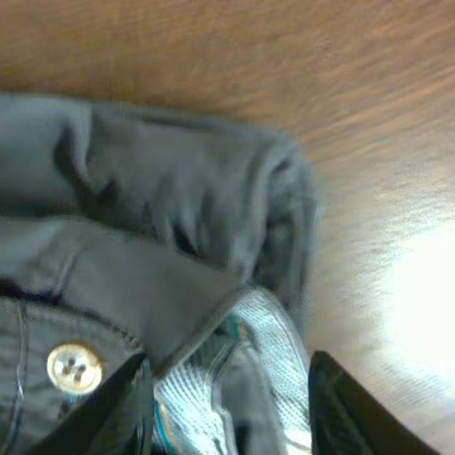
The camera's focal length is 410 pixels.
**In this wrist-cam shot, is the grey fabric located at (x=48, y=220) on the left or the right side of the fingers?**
left

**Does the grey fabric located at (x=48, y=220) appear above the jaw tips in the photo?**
yes

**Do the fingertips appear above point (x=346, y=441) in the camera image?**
yes

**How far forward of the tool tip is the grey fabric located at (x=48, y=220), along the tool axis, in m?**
0.066 metres

